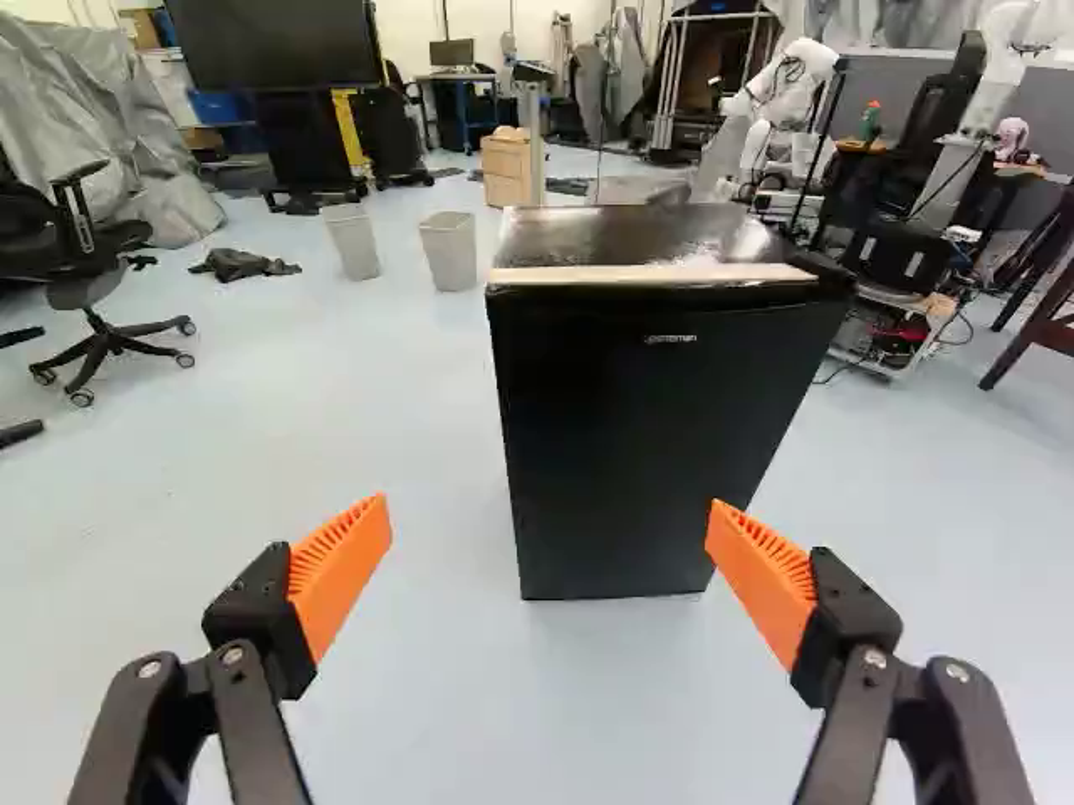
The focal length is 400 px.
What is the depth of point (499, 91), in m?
6.02
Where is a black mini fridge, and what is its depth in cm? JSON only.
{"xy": [646, 428], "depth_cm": 63.1}
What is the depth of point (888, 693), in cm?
9.6
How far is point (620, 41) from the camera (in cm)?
647.3
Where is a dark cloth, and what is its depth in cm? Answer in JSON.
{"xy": [245, 264], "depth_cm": 251.7}
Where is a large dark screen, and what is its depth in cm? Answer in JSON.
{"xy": [276, 44], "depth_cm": 280.4}
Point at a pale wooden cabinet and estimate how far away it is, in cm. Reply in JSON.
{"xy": [507, 170], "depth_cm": 336.9}
